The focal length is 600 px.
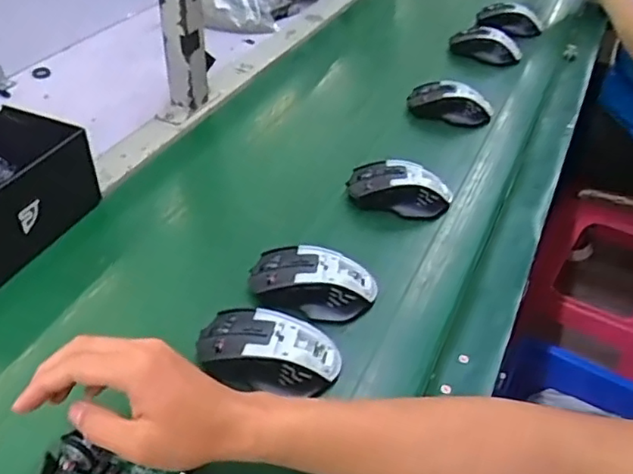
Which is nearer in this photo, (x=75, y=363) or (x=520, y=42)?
(x=75, y=363)

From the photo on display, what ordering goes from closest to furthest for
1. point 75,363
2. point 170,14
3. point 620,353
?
point 75,363 < point 170,14 < point 620,353

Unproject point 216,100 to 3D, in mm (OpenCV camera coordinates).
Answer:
(-138, -190, 839)

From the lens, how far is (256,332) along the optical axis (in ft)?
1.595

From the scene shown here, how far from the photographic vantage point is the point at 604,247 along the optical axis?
1529 mm

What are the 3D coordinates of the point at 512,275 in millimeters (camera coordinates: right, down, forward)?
(199, 39, 610)

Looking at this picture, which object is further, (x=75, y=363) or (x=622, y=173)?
(x=622, y=173)

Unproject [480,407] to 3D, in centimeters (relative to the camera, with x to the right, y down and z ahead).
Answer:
(11.4, 11.8, 41.7)

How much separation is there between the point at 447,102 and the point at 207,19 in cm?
45.0

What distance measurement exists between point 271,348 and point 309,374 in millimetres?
37

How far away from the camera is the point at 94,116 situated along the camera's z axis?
79.2cm

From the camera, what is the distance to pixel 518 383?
45.57 inches

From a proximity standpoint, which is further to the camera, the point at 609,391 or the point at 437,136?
the point at 609,391

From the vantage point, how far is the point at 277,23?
1.029 meters

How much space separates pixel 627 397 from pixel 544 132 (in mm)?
622

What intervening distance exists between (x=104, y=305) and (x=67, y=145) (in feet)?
0.548

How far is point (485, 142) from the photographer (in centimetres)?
78.4

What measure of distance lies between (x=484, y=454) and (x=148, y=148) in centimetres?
53.4

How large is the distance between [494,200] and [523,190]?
45mm

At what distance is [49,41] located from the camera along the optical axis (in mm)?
1032

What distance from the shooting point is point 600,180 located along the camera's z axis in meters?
1.172

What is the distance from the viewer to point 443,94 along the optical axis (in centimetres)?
81.9

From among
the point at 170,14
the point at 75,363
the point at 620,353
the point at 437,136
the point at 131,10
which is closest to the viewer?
the point at 75,363
